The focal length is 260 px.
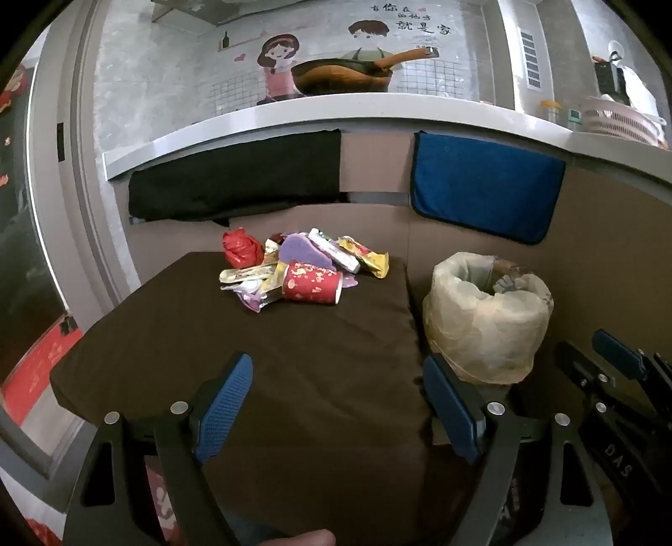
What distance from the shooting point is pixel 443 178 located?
46.4cm

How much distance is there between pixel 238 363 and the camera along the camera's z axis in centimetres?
9.6

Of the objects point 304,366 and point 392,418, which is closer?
point 392,418

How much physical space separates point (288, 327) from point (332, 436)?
181mm

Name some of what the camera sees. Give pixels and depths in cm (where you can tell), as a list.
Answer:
- grey marbled wall [160,84]
- white countertop [378,107]: 40.4 cm
- black cloth [235,177]: 52.0 cm
- cartoon boy-and-girl sticker [286,63]: 80.1 cm
- wok [340,76]: 51.9 cm

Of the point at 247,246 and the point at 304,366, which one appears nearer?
the point at 304,366

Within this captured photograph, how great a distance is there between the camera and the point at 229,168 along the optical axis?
0.513 meters

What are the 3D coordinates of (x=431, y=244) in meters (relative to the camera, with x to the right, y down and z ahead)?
(0.212, -0.086, 0.546)

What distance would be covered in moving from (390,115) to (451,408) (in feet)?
1.619

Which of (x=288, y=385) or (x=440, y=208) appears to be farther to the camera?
(x=440, y=208)

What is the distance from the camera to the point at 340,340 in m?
0.336

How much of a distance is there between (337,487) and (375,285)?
0.345 meters

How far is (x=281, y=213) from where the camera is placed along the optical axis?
57.6cm

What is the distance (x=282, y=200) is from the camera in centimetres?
54.7

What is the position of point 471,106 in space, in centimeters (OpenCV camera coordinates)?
(25.9, -33.9, 36.2)

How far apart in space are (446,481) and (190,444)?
22.4 cm

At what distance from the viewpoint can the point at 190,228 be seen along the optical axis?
63.7 cm

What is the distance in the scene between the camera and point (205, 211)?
569mm
